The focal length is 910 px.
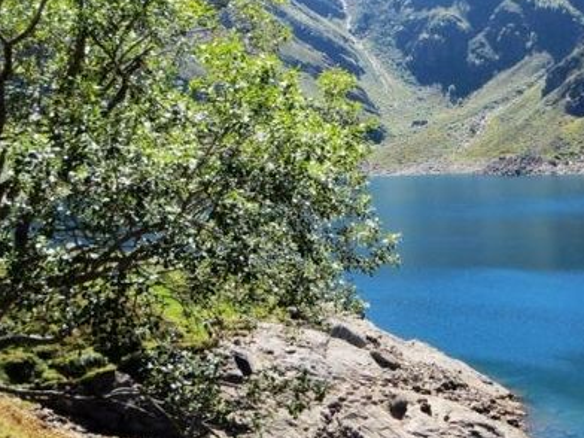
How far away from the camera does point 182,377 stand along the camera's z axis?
22.1 metres

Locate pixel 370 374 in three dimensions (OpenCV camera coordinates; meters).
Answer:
(6.12, 11.86, 71.02)

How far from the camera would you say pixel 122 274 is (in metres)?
19.0

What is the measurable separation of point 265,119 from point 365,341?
62.1 meters

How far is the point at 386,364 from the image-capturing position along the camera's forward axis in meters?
75.8

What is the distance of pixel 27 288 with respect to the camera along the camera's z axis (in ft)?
60.4

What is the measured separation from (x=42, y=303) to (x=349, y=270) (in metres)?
7.88

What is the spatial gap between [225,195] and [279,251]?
204 centimetres

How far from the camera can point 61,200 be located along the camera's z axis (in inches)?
676

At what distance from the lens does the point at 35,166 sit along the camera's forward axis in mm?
16836

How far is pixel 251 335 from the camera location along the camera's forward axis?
6526cm

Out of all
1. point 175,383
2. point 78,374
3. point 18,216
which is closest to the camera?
point 18,216

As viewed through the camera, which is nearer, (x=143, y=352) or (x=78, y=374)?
(x=143, y=352)

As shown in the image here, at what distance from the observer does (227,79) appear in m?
19.2

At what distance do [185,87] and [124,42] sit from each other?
1.62 meters

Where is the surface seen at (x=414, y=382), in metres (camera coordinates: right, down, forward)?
(9.84, 12.89, 73.01)

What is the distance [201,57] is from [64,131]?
3843 millimetres

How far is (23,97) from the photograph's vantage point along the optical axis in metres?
20.1

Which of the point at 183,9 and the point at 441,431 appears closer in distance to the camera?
the point at 183,9

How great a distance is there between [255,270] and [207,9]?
5955 millimetres

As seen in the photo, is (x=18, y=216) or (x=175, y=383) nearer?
(x=18, y=216)

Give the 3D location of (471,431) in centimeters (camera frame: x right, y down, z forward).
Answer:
(1248, 1465, 6338)

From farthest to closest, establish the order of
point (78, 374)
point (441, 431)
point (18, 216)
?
point (441, 431)
point (78, 374)
point (18, 216)
